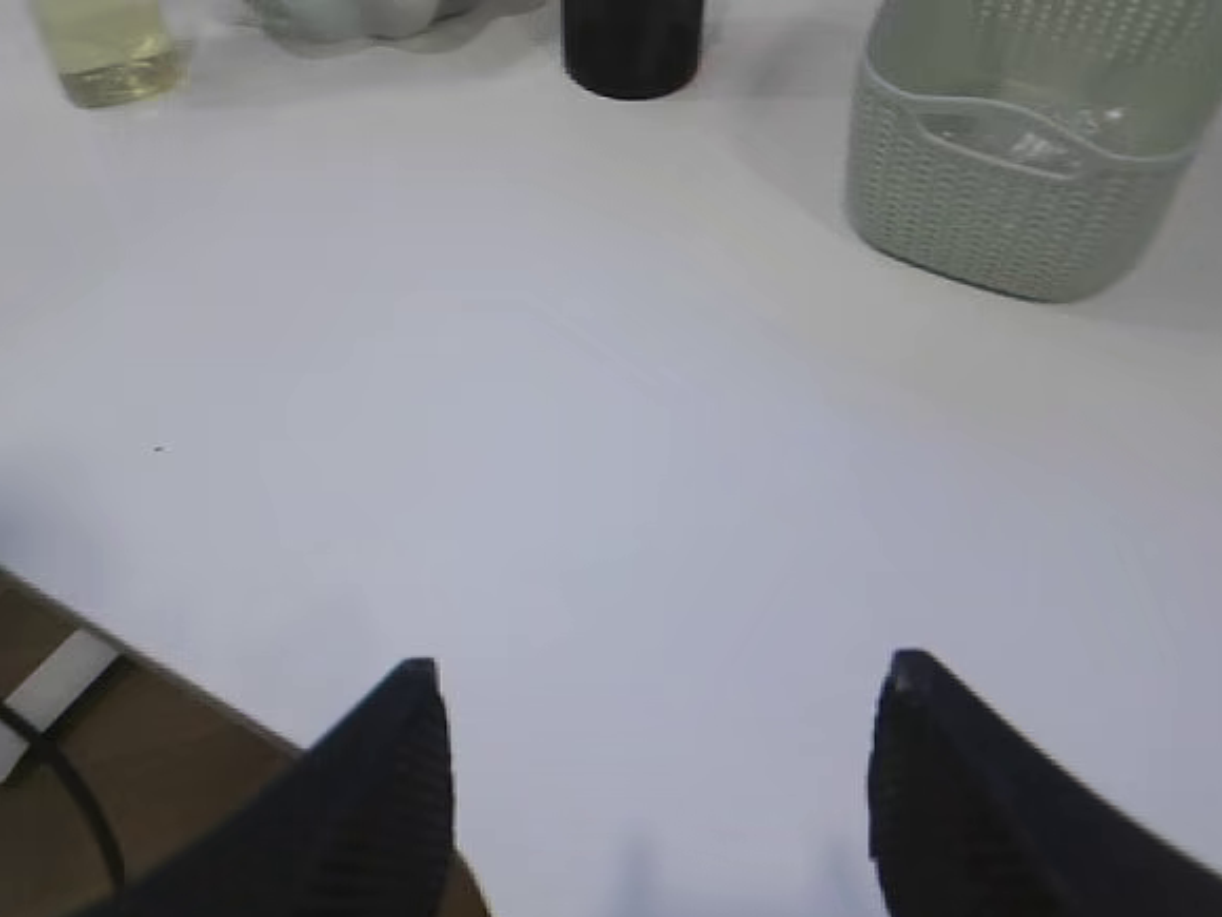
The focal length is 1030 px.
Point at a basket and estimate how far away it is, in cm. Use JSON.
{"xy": [1041, 201], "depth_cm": 43.8}
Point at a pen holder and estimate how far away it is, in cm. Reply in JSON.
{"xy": [633, 51], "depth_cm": 55.8}
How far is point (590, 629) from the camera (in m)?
0.38
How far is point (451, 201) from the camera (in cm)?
52.3
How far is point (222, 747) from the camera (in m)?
1.01
